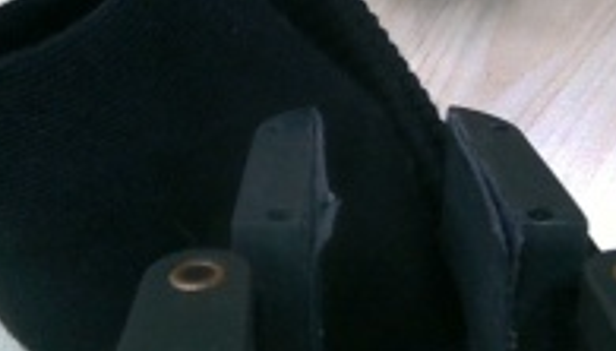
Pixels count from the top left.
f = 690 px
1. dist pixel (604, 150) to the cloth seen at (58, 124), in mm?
140 millimeters
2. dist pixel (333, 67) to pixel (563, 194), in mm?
39 millimeters
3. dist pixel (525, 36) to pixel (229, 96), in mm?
104 millimeters
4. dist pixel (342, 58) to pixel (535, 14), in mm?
89 millimeters
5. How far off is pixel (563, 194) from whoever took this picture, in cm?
8.1 centimeters
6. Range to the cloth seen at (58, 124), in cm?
9.0 centimeters
